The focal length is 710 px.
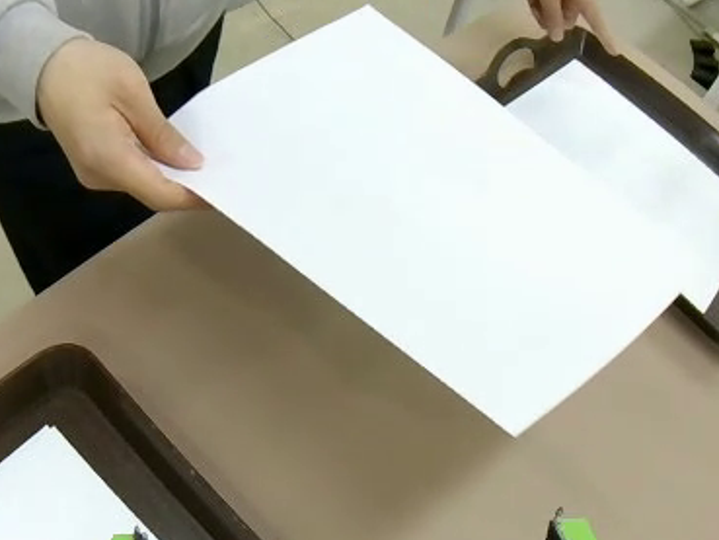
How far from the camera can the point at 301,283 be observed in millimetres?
571

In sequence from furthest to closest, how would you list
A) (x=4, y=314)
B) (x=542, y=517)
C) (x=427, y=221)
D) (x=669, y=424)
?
(x=4, y=314) → (x=669, y=424) → (x=542, y=517) → (x=427, y=221)

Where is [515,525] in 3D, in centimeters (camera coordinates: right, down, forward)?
(11.8, 18.9, 49.4)

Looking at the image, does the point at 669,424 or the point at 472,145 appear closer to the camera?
the point at 472,145

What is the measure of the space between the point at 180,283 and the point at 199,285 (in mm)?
16

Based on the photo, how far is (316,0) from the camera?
2.282 m

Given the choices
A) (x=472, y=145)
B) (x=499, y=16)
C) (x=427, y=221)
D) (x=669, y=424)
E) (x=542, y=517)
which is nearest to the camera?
(x=427, y=221)

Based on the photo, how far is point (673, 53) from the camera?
8.951ft

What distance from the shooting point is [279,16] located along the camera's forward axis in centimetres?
219.3

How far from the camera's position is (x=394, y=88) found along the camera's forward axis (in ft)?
1.551

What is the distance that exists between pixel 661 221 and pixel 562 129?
0.480 feet

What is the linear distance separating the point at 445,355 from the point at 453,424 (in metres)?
0.179

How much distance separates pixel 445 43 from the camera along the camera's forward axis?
79.2 cm

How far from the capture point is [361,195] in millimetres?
415

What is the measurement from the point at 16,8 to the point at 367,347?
13.96 inches

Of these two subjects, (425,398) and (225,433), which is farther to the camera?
(425,398)

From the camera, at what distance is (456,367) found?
36.7 centimetres

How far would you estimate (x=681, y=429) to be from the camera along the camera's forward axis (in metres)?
0.573

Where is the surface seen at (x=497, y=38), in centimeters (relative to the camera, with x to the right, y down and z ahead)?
(17.0, -28.5, 82.3)

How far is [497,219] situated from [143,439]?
27.4 cm

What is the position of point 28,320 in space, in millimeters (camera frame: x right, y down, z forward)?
(-254, 36, 501)

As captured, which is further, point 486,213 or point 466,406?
point 466,406

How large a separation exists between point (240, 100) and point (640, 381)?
41.4cm
